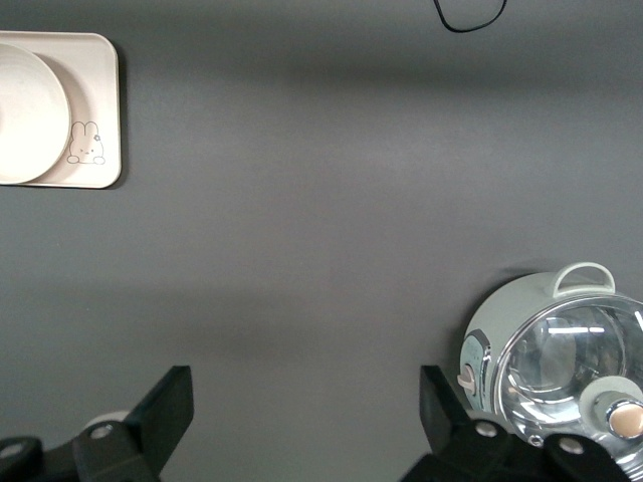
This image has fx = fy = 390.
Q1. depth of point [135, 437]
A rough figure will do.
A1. 4 in

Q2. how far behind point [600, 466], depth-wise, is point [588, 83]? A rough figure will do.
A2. 18 in

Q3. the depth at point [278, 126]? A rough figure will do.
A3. 22 in

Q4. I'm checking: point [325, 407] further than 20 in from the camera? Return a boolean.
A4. True

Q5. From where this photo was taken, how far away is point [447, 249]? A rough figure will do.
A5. 23 in

